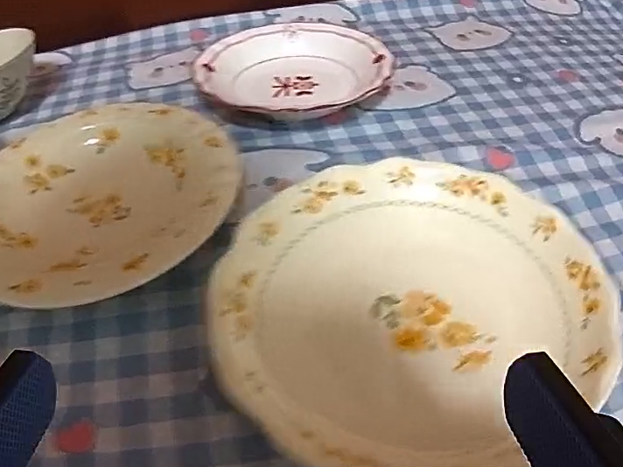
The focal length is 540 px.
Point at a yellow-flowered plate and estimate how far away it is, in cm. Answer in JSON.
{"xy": [373, 307], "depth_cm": 28.9}
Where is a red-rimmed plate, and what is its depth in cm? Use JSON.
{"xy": [295, 70], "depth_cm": 49.9}
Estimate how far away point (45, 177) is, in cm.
38.6
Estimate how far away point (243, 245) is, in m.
0.293
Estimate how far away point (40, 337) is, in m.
0.291
